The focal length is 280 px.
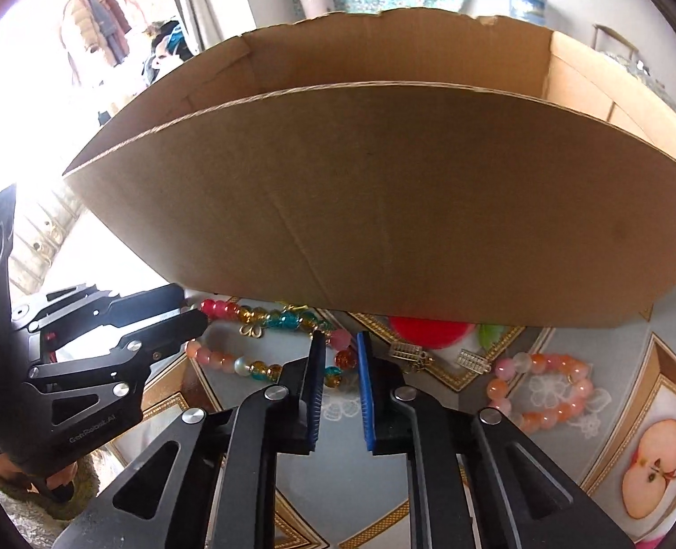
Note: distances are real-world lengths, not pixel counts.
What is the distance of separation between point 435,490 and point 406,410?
30 millimetres

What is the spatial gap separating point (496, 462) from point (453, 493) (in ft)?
0.049

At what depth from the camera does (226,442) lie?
0.064m

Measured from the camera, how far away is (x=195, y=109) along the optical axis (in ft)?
0.599

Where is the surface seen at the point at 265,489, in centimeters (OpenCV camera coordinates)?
(-1.6, 4.6, 4.4)

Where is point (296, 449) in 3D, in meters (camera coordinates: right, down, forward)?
(-0.012, 0.050, 0.066)

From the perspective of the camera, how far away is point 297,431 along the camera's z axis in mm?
68

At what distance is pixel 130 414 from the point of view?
0.103 m

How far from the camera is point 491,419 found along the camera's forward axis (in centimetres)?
6.0

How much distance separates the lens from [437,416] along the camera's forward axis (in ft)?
0.211

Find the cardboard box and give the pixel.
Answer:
(382,196)

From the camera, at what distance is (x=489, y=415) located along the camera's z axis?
0.062m

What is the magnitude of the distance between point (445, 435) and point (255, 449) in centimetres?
4.7

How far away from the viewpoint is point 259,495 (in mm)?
41
